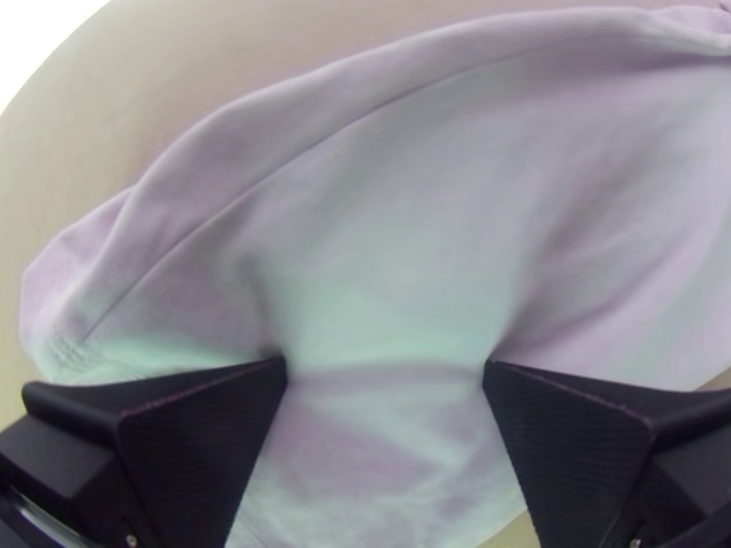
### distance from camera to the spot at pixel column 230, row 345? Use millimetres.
Approx. 112 mm

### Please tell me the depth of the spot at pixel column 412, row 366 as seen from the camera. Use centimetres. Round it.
Approx. 11 cm

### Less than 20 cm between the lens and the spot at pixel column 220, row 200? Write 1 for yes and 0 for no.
1

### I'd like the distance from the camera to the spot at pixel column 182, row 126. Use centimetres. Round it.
Approx. 13 cm

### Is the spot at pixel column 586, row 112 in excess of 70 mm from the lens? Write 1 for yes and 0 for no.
1

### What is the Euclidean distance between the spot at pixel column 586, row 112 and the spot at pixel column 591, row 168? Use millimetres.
Approx. 28 mm

